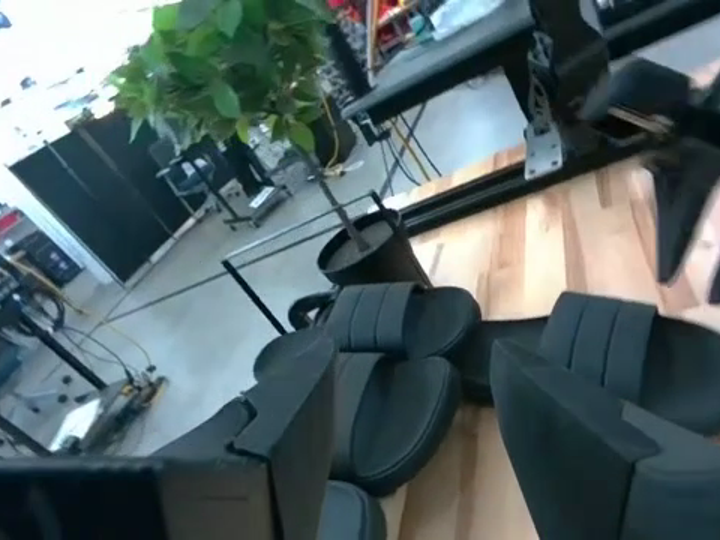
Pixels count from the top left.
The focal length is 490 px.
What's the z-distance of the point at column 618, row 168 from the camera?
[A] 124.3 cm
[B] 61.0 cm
[B] 61.0 cm

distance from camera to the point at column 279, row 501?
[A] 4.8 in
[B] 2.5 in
[B] 2.5 in

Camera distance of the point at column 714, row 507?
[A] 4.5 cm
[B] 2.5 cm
[A] 4.5 cm

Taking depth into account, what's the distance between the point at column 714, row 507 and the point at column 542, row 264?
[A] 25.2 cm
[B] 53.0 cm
[B] 53.0 cm

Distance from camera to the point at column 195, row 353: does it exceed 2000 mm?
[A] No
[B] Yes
[B] Yes

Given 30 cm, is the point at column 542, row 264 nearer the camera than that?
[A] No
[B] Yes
[A] No

